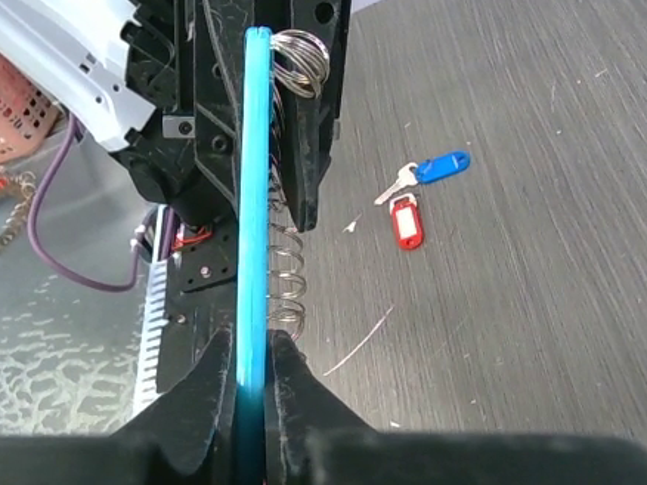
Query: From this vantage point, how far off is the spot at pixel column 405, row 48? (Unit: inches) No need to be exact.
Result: 26 inches
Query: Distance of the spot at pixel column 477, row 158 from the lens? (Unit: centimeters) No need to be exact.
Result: 53 centimeters
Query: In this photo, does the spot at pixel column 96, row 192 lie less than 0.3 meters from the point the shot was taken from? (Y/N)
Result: N
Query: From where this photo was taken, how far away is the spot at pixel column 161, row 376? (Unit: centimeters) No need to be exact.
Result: 53 centimeters
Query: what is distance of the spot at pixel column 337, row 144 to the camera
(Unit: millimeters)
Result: 609 millimeters
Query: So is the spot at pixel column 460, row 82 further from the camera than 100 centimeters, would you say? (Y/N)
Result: N
